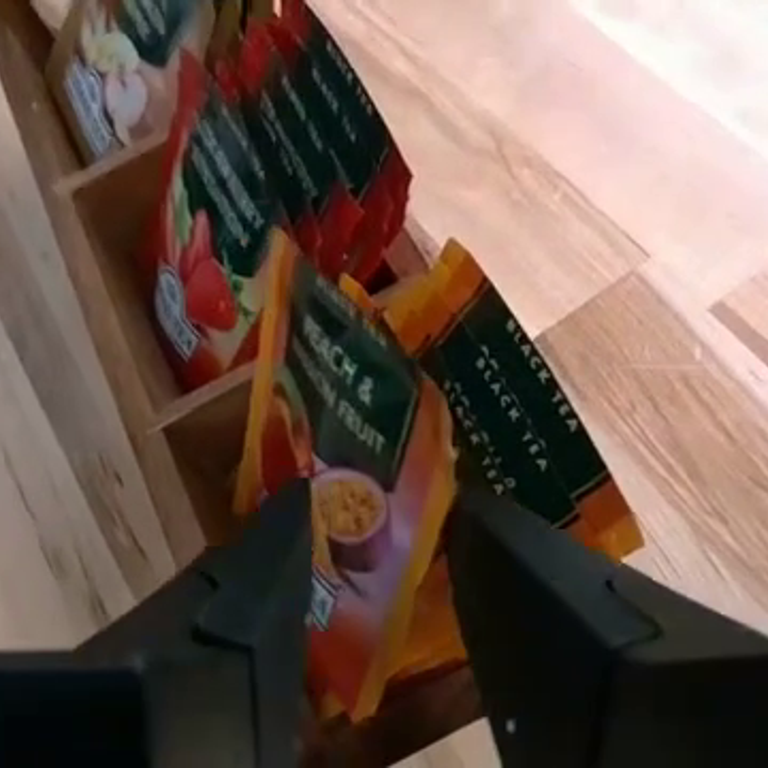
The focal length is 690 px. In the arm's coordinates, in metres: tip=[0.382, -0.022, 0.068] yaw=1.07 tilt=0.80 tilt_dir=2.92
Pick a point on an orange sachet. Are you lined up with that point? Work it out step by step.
Orange sachet: at (344, 502)
Spot straight below the gripper: (394, 505)
Offset right in the picture ≈ -0.009 m
Offset up in the picture ≈ 0.002 m
Picture right, in the arm's axes = (cos(yaw), sin(yaw)) = (cos(1.07), sin(1.07)) = (0.480, 0.877)
Picture up, in the arm's axes = (-sin(yaw), cos(yaw)) = (-0.877, 0.480)
Move = offset right × picture right + offset up × picture up = -0.009 × (0.480, 0.877) + 0.002 × (-0.877, 0.480) = (-0.006, -0.007) m
New position = tip + move = (0.382, -0.022) + (-0.006, -0.007) = (0.376, -0.029) m
Length of the move = √((-0.006)² + (-0.007)²) = 0.009 m
Lined up (within 0.02 m)? 0.009 < 0.02, so yes
